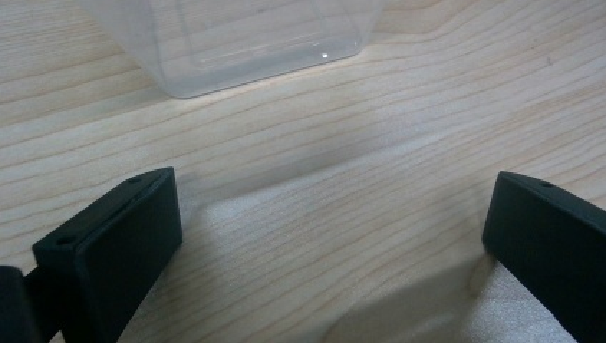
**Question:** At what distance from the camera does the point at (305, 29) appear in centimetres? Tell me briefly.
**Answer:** I'd say 11.9 centimeters.

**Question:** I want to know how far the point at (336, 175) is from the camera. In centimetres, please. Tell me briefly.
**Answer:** The depth is 10.8 centimeters.

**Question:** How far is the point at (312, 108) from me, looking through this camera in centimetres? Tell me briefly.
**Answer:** Roughly 11.9 centimeters.

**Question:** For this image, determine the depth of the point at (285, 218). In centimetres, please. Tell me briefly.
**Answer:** Somewhere near 10.2 centimeters.

